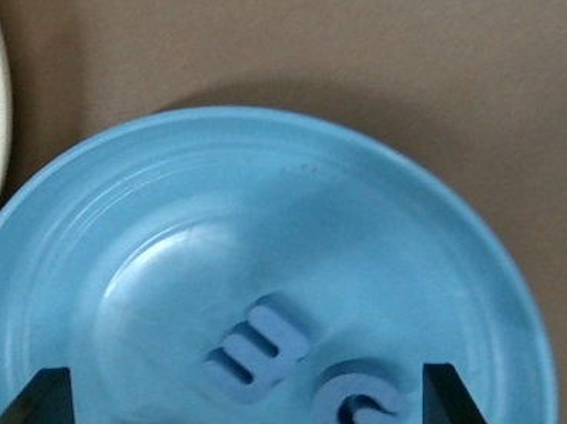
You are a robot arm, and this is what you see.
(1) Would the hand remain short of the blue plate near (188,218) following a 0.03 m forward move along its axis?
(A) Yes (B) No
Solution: (A)
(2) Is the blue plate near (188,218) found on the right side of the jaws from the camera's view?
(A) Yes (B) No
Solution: (B)
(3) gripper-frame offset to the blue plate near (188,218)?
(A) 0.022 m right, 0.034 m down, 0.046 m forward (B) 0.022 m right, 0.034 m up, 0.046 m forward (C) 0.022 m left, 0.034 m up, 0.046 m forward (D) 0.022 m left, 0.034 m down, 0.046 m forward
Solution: (C)
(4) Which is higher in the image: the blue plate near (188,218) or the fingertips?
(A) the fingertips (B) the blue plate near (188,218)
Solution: (B)
